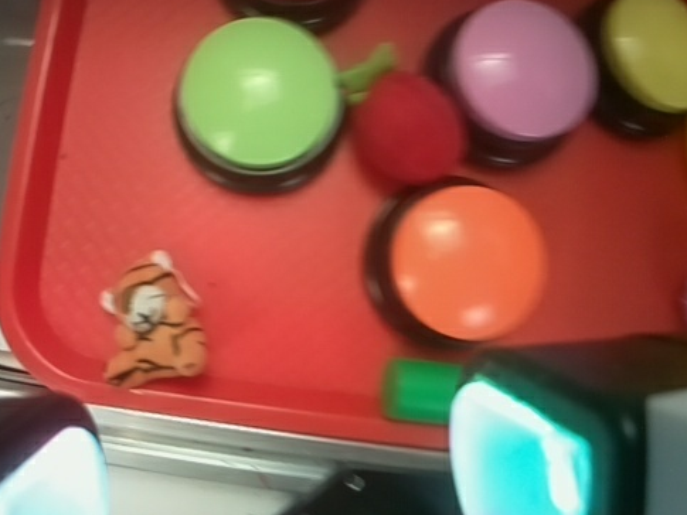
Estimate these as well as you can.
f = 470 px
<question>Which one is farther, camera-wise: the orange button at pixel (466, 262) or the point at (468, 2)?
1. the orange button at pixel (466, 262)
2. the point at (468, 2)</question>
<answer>2.</answer>
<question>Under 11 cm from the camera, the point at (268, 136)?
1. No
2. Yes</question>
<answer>1.</answer>
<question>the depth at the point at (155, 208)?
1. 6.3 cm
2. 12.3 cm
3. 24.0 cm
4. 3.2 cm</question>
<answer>3.</answer>
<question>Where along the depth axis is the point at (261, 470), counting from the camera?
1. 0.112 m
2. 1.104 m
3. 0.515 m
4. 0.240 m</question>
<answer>4.</answer>
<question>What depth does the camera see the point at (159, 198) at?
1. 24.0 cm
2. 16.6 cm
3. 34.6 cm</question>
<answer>1.</answer>
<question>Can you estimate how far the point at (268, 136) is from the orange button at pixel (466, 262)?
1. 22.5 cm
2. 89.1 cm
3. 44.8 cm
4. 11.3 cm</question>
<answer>4.</answer>
